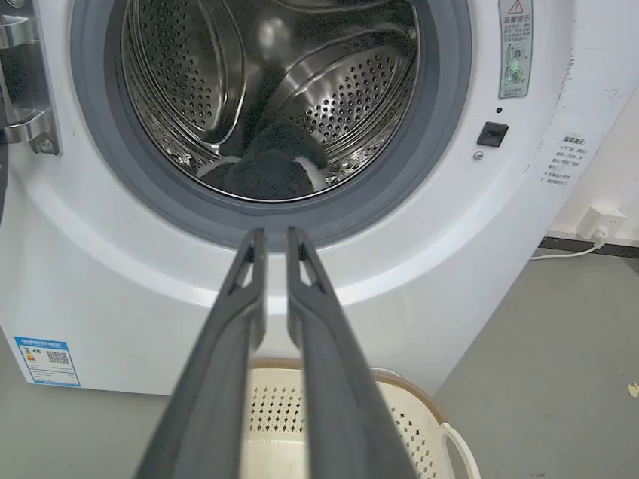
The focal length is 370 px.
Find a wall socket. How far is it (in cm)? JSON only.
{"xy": [601, 217], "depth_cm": 98.7}
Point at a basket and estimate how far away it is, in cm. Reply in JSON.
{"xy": [273, 456], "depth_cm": 51.8}
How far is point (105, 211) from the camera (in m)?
0.382
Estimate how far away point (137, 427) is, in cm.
53.1
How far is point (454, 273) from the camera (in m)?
0.405
